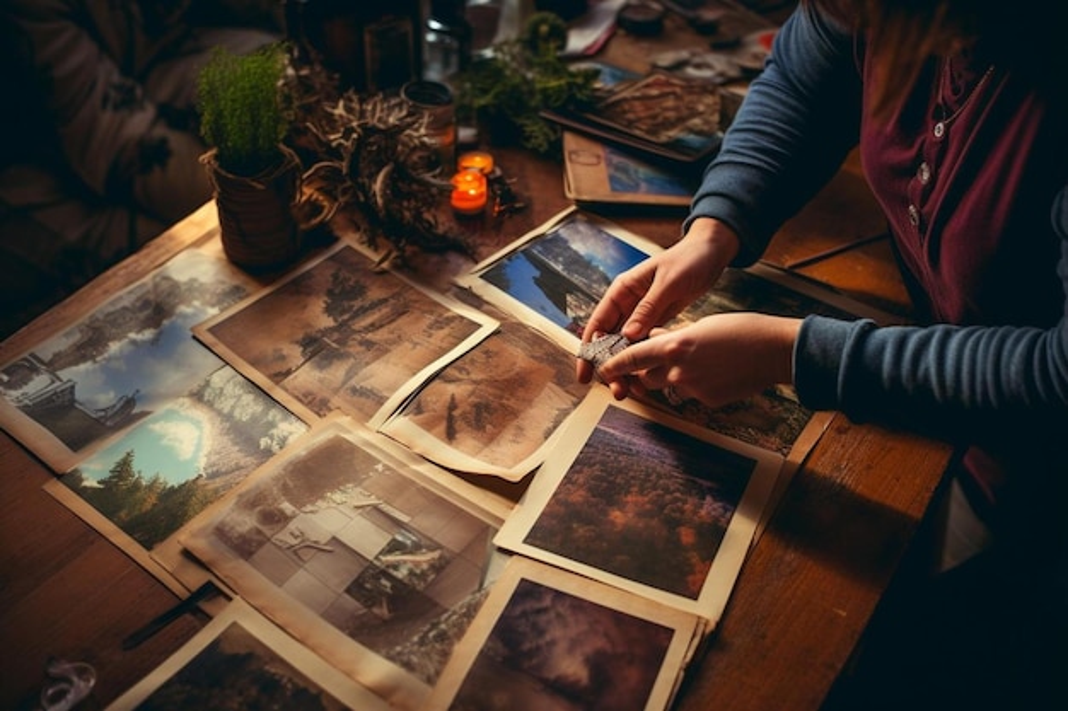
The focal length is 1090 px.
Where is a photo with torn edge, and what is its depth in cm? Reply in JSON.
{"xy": [343, 338], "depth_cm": 94.9}
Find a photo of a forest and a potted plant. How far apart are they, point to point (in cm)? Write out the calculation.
Photo of a forest: pixel (644, 503), depth: about 83.8 cm
Potted plant: pixel (251, 156), depth: about 94.8 cm
Difference across the image: about 43.6 cm
Depth difference = 94.8 - 83.8 = 11.0 cm
Total distance = sqrt(difference across the image^2 + depth difference^2) = sqrt(43.6^2 + 11.0^2) = 45.0 cm
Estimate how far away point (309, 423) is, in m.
0.882
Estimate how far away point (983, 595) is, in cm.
128.6
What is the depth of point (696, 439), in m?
0.887
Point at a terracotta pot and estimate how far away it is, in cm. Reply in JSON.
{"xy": [258, 213], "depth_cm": 96.4}
